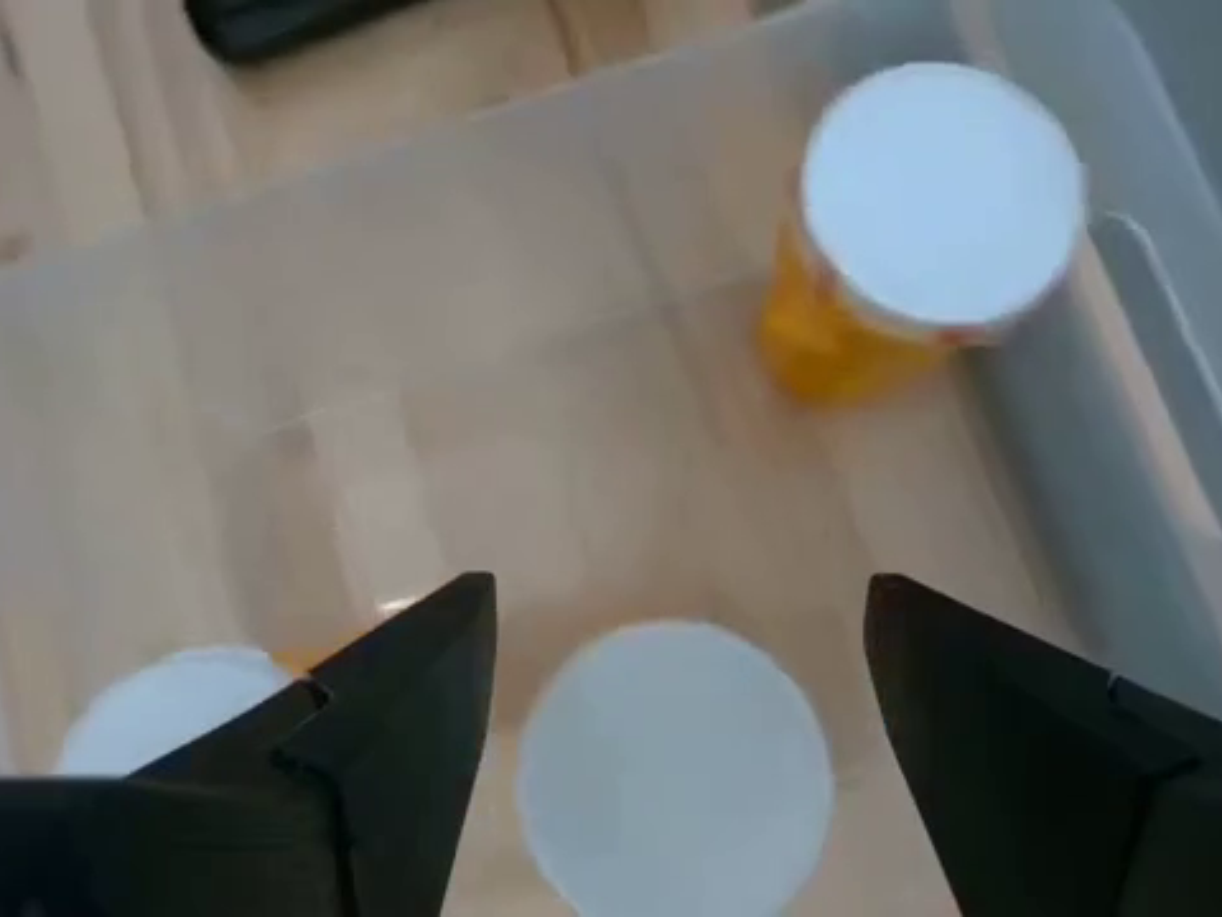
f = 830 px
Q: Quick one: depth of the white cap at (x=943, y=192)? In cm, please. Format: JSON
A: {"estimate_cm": 12.8}
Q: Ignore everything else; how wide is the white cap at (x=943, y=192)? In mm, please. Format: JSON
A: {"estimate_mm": 43}
